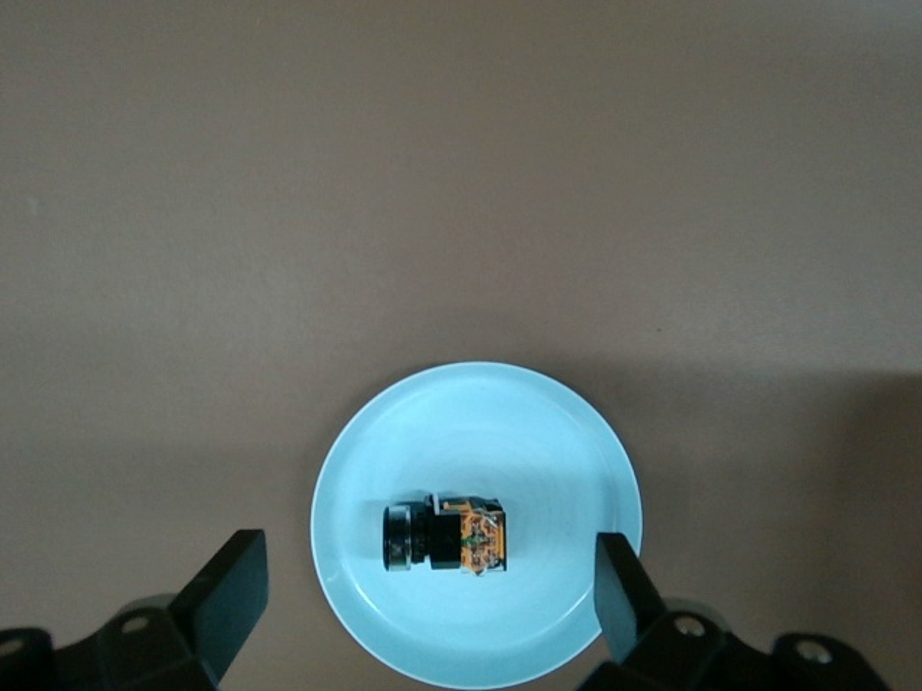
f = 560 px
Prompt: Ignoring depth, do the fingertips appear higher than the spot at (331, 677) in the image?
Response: yes

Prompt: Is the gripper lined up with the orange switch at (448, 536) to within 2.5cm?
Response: no

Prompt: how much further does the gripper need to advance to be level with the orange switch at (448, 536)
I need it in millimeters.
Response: 131

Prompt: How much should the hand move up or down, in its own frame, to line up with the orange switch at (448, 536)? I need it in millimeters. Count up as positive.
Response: -49

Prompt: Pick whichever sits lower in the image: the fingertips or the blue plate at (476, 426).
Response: the fingertips

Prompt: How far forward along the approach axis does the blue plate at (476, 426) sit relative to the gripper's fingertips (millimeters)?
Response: 160

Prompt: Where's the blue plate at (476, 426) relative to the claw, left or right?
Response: right

